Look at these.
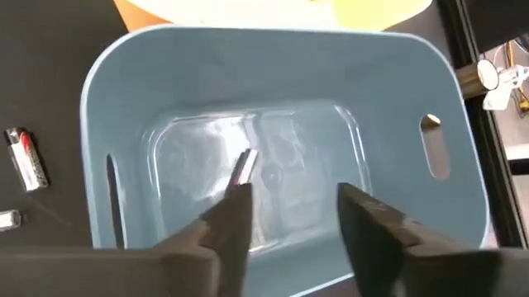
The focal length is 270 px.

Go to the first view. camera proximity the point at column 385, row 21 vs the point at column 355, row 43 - the point at column 355, row 43
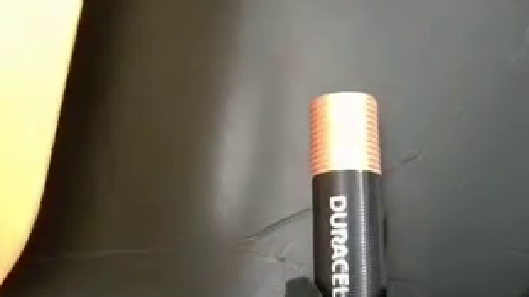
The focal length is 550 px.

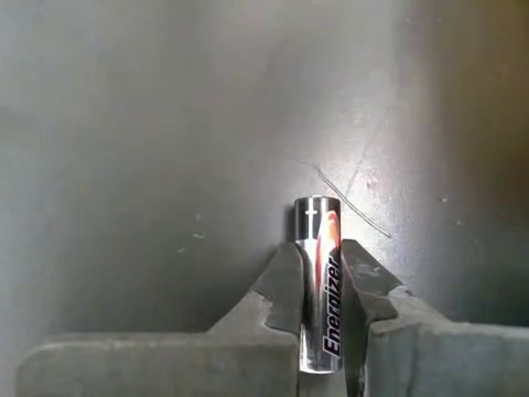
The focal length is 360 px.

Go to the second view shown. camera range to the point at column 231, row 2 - 141 mm
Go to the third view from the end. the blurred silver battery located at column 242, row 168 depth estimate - 277 mm
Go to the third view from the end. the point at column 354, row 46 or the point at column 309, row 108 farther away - the point at column 309, row 108
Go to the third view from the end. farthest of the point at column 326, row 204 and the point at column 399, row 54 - the point at column 326, row 204
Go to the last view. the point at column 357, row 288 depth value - 75 mm
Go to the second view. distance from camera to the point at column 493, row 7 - 126 mm
